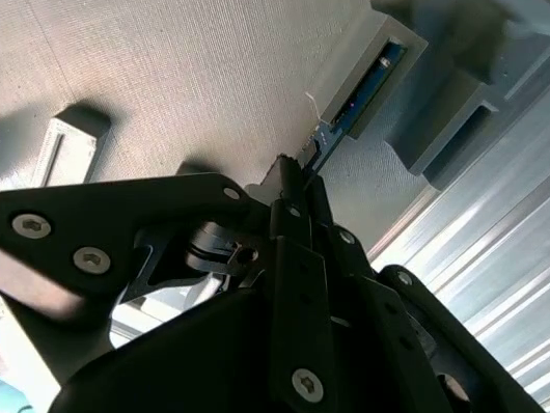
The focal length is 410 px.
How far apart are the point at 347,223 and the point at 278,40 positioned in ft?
0.259

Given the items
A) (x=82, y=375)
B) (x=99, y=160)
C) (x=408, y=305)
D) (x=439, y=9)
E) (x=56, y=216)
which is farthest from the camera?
(x=99, y=160)

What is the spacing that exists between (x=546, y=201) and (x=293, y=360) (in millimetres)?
157

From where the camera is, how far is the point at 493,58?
0.144m

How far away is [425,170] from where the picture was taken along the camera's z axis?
0.470 feet

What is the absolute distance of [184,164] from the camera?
0.164 metres

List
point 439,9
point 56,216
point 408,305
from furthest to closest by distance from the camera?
point 439,9, point 408,305, point 56,216

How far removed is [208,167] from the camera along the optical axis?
0.542 feet

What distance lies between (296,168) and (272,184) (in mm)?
11

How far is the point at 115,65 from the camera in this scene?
145 mm

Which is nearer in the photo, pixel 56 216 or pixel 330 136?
pixel 56 216

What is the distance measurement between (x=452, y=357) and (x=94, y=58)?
0.147 metres

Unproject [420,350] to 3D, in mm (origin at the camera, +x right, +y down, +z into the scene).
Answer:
(31, 30, 86)

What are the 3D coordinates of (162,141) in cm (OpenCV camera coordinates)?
(-4.4, -2.5, 16.0)

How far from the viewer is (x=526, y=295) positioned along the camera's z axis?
201mm

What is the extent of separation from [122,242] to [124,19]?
0.092 m

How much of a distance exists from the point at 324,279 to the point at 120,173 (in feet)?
0.351

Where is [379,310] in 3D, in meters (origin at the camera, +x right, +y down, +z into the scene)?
(0.023, 0.023, 0.092)

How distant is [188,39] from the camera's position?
0.141 meters

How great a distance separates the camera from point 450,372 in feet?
0.333

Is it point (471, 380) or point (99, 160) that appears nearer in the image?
point (471, 380)

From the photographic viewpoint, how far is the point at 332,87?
0.134m

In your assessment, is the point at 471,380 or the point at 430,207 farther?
the point at 430,207
